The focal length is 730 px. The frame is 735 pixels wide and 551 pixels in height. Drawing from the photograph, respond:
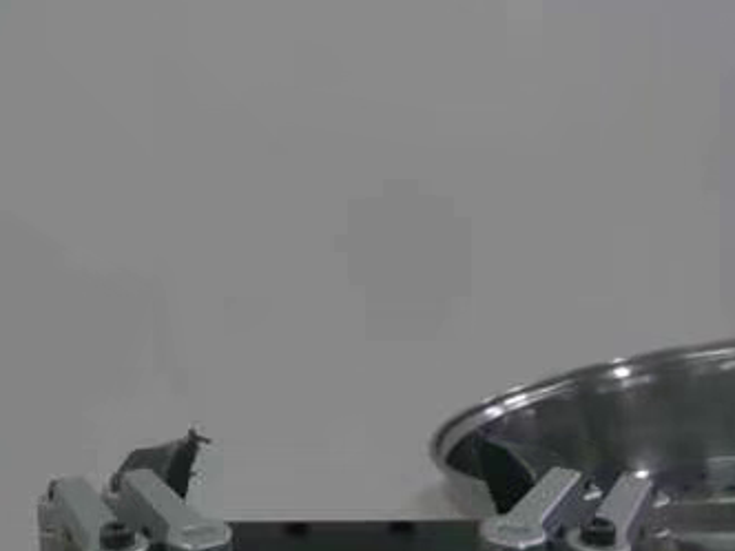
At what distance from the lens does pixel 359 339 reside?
630 millimetres

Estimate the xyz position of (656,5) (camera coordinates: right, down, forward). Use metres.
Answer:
(0.256, -0.241, 0.677)

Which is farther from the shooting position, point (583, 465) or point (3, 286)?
point (3, 286)

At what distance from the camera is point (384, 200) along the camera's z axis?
0.63 metres

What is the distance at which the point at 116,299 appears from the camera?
1.919 feet

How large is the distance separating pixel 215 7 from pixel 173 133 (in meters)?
0.11

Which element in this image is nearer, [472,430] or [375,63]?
[472,430]

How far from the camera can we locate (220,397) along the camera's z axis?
608 millimetres

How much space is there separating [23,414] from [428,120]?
0.42m

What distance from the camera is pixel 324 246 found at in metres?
0.62

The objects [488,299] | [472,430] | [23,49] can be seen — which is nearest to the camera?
[472,430]

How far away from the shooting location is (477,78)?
643 millimetres

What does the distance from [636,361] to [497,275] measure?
19.8cm

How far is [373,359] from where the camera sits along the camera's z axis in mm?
634

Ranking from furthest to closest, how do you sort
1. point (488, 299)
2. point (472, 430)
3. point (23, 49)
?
point (488, 299) → point (23, 49) → point (472, 430)

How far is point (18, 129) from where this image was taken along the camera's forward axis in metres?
0.56

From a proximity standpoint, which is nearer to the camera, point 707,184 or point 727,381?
point 727,381

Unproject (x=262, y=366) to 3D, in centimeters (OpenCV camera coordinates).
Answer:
(-9.1, 7.7, 61.4)

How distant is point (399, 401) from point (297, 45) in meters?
0.32

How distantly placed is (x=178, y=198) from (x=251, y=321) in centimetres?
12.0

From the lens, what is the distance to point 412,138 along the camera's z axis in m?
0.63

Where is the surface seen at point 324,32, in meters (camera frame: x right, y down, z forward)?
(-0.038, -0.203, 0.608)

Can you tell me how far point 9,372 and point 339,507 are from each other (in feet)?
0.99
